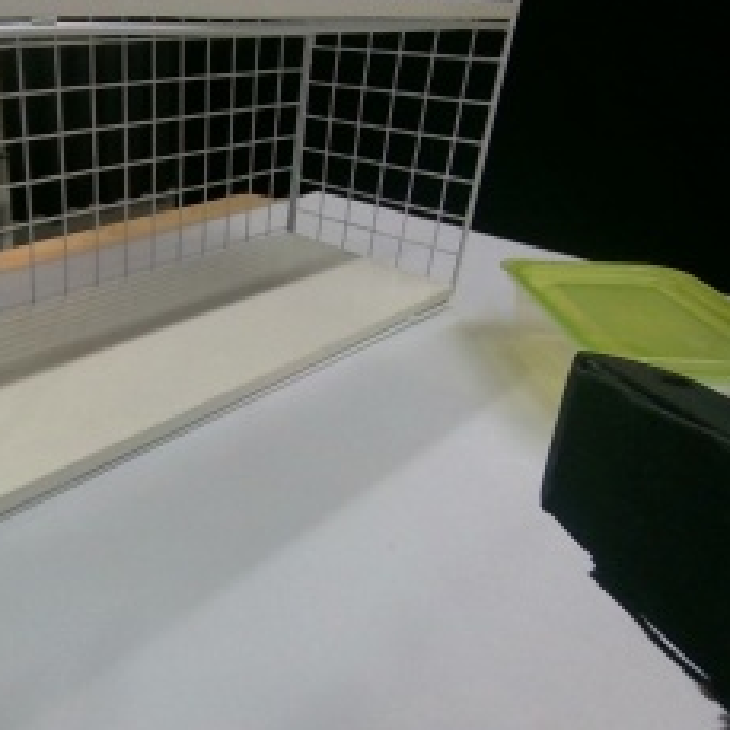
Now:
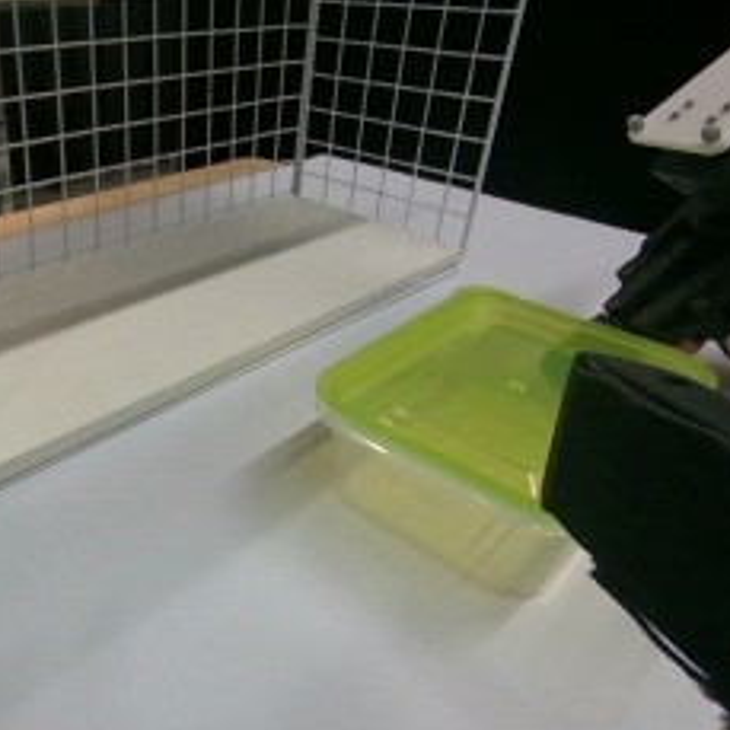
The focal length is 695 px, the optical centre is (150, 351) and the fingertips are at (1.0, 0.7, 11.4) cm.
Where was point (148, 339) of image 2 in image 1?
[147, 372]
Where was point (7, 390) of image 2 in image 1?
[9, 423]
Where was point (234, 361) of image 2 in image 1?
[232, 394]
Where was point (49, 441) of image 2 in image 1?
[49, 473]
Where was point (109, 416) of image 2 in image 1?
[110, 448]
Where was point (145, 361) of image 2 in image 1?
[144, 394]
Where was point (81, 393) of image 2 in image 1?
[81, 426]
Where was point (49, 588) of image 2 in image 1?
[49, 617]
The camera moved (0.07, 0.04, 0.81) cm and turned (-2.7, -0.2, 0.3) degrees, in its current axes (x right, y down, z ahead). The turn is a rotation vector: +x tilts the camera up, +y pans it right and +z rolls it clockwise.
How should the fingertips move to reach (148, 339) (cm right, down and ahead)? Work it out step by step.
In image 1: (147, 372)
Lens distortion: small
With the camera's turn undone = (147, 372) rotated by (2.7, 0.2, -0.3) degrees = (149, 339)
Shift in x = 149 - 148 = 1 px, too small to triangulate
Depth by eye ≈ 37.0 cm
Right of the camera = (x - centre x) * depth / focal length = (148 - 150) * 37.0 / 695 = -0.1 cm
Down from the camera = (y - centre y) * depth / focal length = (339 - 351) * 37.0 / 695 = -0.6 cm
From the fingertips = (right, down, depth) - fingertips = (-0.1, -0.6, 37.0) - (1.0, 0.7, 11.4) = (-1.1, -1.3, 25.6) cm
Would the fingertips close on that exact spot? no
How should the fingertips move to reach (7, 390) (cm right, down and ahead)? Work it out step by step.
In image 1: (9, 423)
Lens distortion: small
With the camera's turn undone = (9, 423) rotated by (2.7, 0.2, -0.3) degrees = (12, 391)
Shift in x = 12 - 7 = 5 px, too small to triangulate
Depth by eye ≈ 32.6 cm
Right of the camera = (x - centre x) * depth / focal length = (7 - 150) * 32.6 / 695 = -6.7 cm
Down from the camera = (y - centre y) * depth / focal length = (390 - 351) * 32.6 / 695 = 1.8 cm
From the fingertips = (right, down, depth) - fingertips = (-6.7, 1.8, 32.6) - (1.0, 0.7, 11.4) = (-7.7, 1.1, 21.2) cm
Would the fingertips close on that exact spot? no
